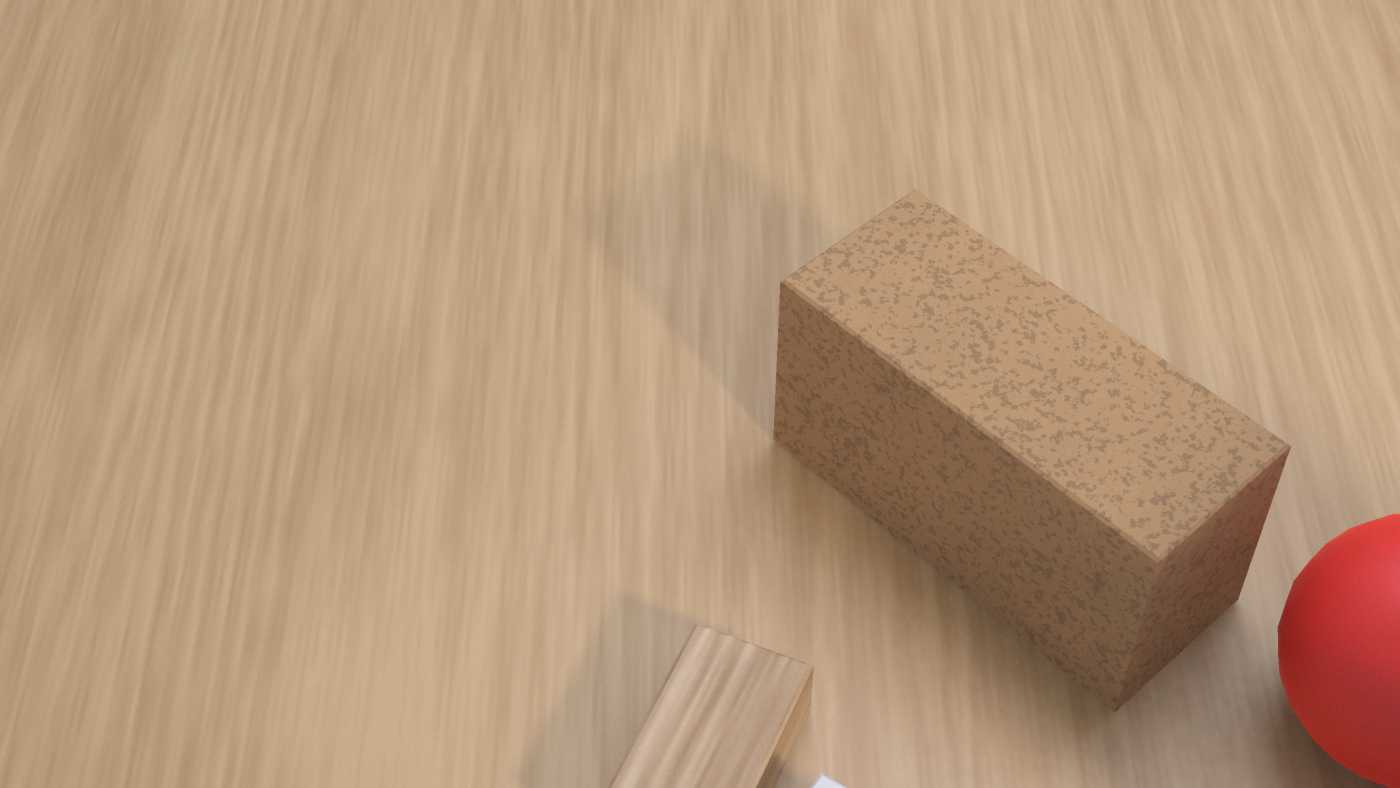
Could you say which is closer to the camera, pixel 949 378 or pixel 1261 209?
pixel 949 378

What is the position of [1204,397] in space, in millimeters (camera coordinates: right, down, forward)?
(113, 1, 455)

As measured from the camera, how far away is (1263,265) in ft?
1.860

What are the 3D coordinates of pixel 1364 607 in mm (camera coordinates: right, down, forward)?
(140, 45, 427)

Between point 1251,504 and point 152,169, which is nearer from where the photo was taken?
point 1251,504

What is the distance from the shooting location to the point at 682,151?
1.962 ft

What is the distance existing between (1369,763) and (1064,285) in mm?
174

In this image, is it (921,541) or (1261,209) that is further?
(1261,209)

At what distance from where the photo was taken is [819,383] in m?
0.491

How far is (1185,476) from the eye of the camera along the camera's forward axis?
0.440 meters

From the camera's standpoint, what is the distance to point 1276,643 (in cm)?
48.3

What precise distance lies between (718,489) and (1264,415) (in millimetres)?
145

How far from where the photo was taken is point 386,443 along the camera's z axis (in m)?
0.524

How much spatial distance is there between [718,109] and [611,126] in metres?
0.033

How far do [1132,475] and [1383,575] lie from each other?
56mm

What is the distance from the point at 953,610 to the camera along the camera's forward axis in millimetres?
489

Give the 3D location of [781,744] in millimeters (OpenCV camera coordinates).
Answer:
(18, 77, 447)

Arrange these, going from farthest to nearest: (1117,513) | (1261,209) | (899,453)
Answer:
(1261,209) → (899,453) → (1117,513)

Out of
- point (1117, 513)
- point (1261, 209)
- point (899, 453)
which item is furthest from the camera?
point (1261, 209)

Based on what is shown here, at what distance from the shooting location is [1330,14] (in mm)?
641

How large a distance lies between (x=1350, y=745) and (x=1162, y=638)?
0.048 m

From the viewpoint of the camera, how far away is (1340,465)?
519mm

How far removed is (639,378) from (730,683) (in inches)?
4.49
